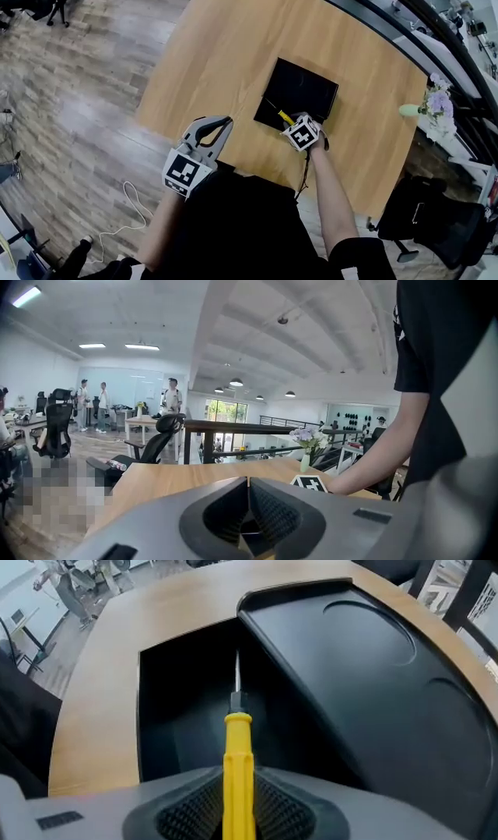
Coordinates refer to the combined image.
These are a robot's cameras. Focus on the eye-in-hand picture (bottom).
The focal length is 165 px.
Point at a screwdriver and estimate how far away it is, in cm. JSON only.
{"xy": [238, 779], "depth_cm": 8.6}
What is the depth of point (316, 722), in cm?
7.8
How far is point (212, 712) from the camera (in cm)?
16.3
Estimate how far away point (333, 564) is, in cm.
39.9
